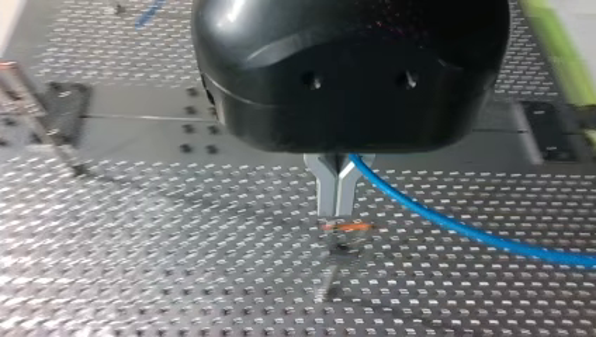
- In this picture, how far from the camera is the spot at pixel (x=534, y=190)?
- 51.9cm
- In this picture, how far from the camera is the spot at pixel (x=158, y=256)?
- 44.8cm
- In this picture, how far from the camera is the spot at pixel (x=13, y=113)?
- 52.2cm
